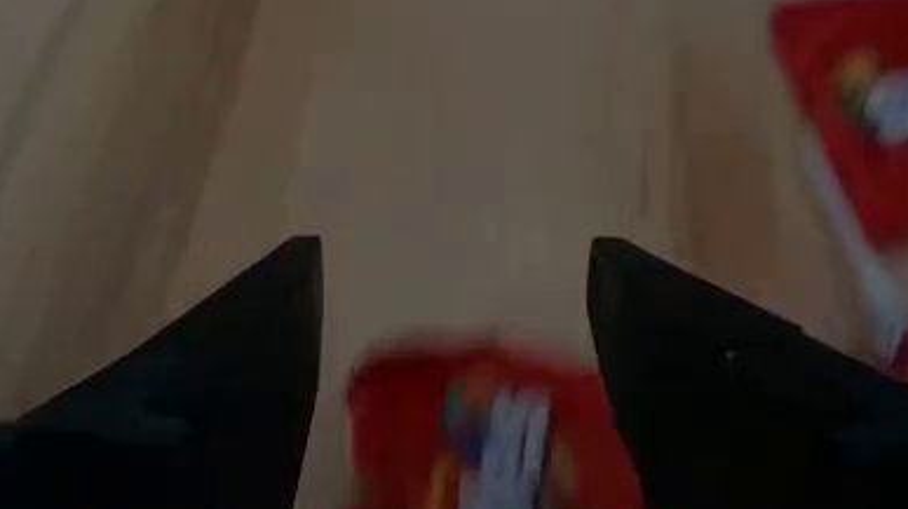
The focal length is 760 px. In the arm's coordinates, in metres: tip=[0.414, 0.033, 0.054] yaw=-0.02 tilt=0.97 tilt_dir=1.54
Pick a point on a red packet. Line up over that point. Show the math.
Red packet: at (486, 456)
Going straight down, the gripper lands at: (451, 374)
Error right in the image ≈ 0.005 m
Error up in the image ≈ -0.015 m
Image right, in the arm's axes = (cos(yaw), sin(yaw)) = (cos(-0.02), sin(-0.02)) = (1.000, -0.020)
Image up, in the arm's axes = (-sin(yaw), cos(yaw)) = (0.020, 1.000)
Move = error right × image right + error up × image up = 0.005 × (1.000, -0.020) + (-0.015) × (0.020, 1.000) = (0.005, -0.015) m
Goal = tip + move = (0.414, 0.033) + (0.005, -0.015) = (0.419, 0.018) m
Distance to move = √(0.005² + (-0.015)²) = 0.016 m
Lined up already (within 0.02 m)? 0.016 < 0.02, so yes
